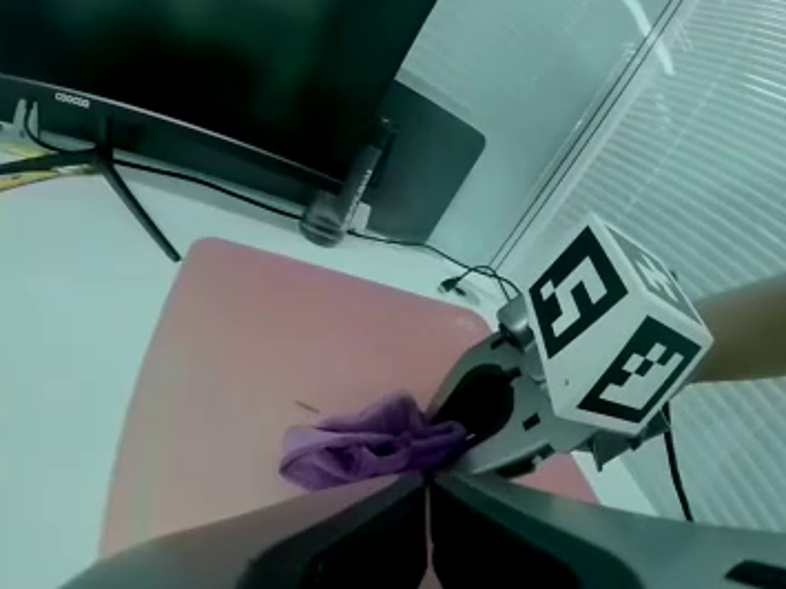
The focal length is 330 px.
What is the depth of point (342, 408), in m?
0.271
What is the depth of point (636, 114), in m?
0.580
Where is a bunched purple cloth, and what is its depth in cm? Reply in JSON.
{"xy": [370, 443], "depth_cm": 19.7}
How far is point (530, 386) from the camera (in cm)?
19.9
